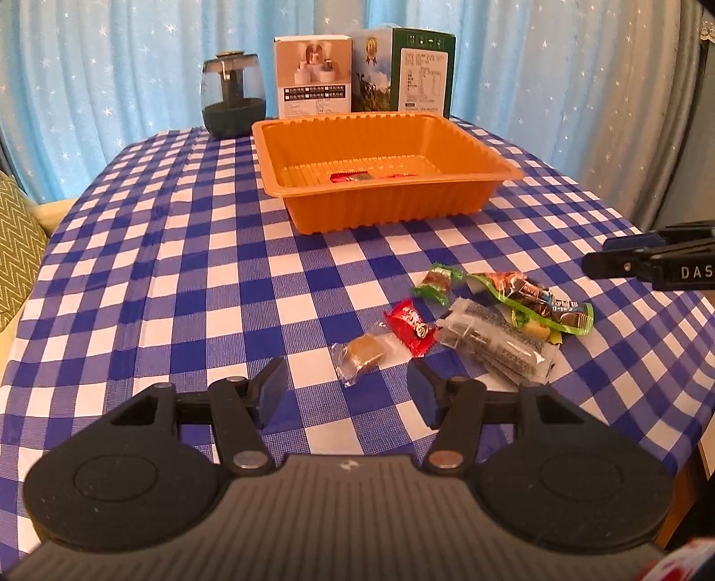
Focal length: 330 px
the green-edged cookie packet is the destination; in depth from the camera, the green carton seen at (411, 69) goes closer
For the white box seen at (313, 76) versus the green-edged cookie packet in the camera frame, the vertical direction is up.
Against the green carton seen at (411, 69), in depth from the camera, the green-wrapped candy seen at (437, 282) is closer.
